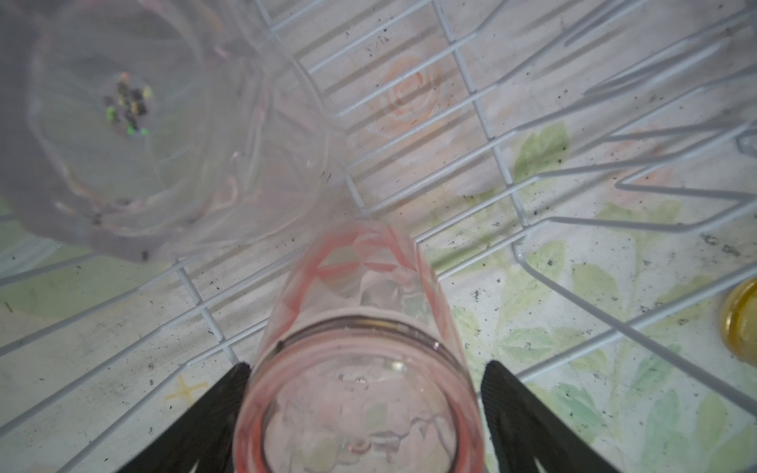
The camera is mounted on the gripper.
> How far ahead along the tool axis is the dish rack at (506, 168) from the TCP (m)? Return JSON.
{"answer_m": 0.104}
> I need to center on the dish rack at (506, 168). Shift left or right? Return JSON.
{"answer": "right"}
